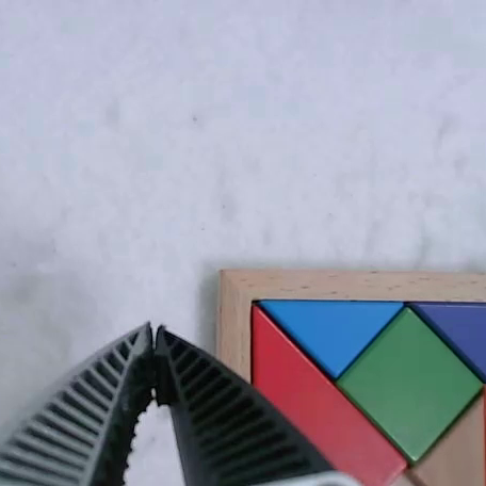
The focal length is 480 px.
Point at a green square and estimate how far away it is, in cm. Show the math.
Location: (408, 383)
Endpoints: (371, 345), (449, 423)
Span in the image = sqrt((449 - 371)^2 + (423 - 345)^2) = 110 px
Actual span ≈ 3.3 cm
Distance from the camera = focal length * actual span / span in the image = 480 * 3.3 / 110 = 14.4 cm
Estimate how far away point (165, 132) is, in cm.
16.5
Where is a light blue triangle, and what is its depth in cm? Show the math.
Location: (333, 330)
Endpoints: (330, 301), (330, 375)
Span in the image = 375 - 301 = 74 px
Actual span ≈ 2.3 cm
Distance from the camera = focal length * actual span / span in the image = 480 * 2.3 / 74 = 14.9 cm
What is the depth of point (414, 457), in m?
0.15
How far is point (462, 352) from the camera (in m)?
0.15
